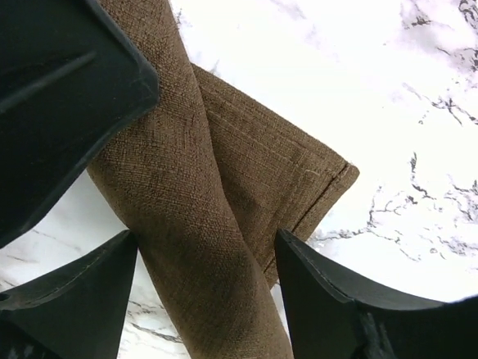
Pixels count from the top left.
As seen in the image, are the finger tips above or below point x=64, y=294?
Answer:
above
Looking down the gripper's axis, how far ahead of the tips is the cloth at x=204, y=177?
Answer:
12 mm
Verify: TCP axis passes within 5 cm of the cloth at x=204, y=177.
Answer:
yes
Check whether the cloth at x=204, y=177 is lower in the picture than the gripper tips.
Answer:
no
